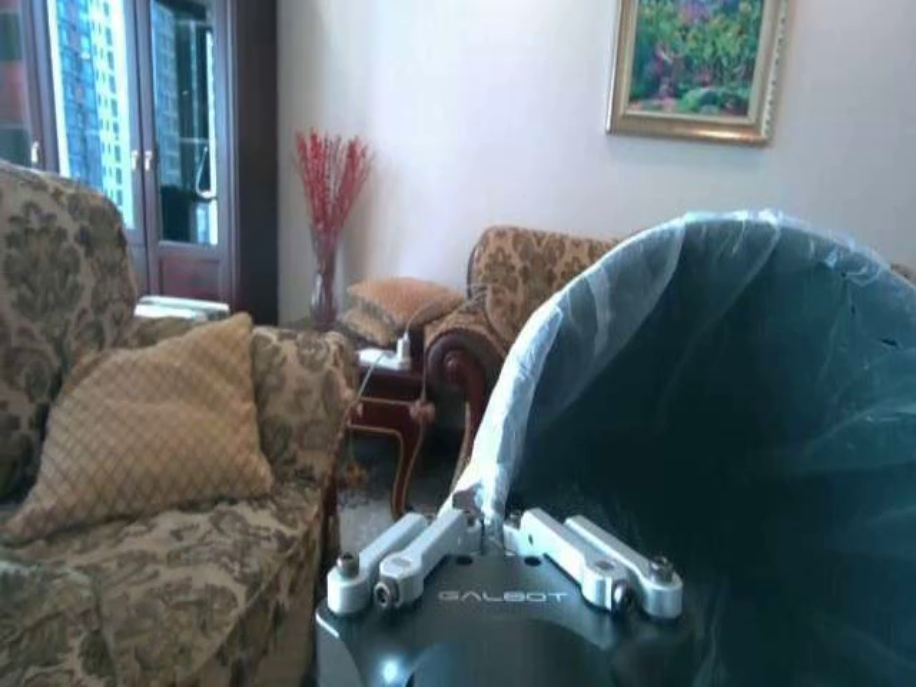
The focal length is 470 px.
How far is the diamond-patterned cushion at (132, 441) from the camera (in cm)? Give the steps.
Real size ≈ 37.0 cm
Opposite edges: (114, 349), (146, 514)
Size in the image = √((146 − 114)² + (514 − 349)²) = 168 px
Depth = focal length × real size / size in the image = 470 × 37.0 / 168 = 103.5 cm
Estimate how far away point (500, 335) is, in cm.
179.8
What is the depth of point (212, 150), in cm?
222.3
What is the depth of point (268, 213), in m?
2.501
